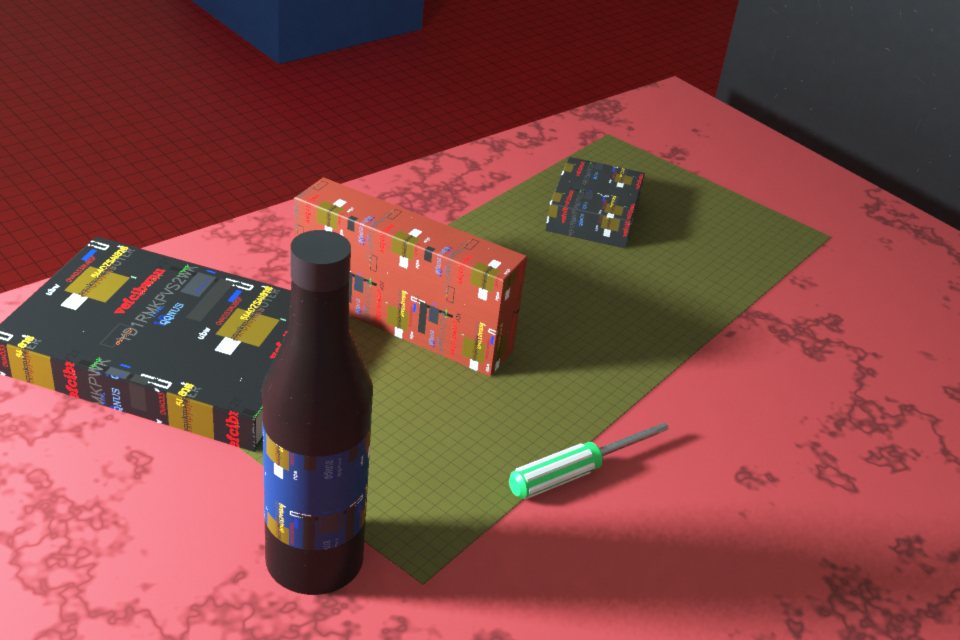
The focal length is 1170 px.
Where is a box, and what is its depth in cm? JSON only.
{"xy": [421, 275], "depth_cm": 85.5}
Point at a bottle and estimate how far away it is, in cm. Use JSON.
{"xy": [316, 427], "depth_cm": 61.7}
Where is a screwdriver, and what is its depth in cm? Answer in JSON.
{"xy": [569, 464], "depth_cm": 78.3}
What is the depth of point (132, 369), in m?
0.796
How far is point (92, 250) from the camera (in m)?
0.899
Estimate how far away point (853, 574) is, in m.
0.756
